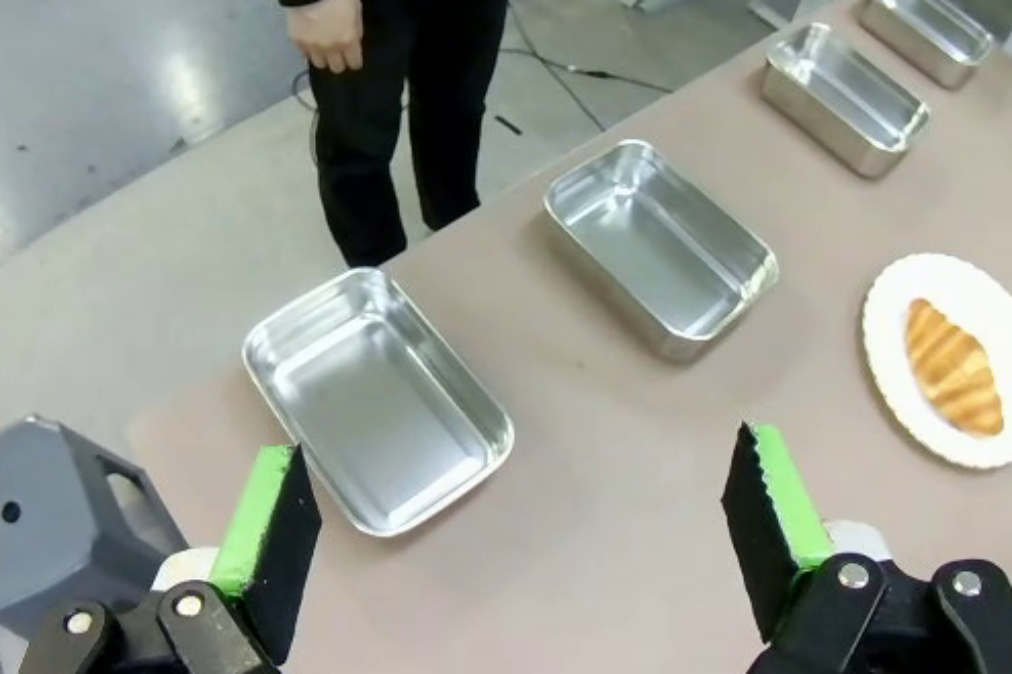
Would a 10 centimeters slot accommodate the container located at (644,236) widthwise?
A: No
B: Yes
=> A: No
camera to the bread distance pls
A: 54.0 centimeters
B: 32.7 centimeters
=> A: 54.0 centimeters
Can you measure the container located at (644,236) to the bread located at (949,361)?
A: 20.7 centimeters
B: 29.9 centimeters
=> B: 29.9 centimeters
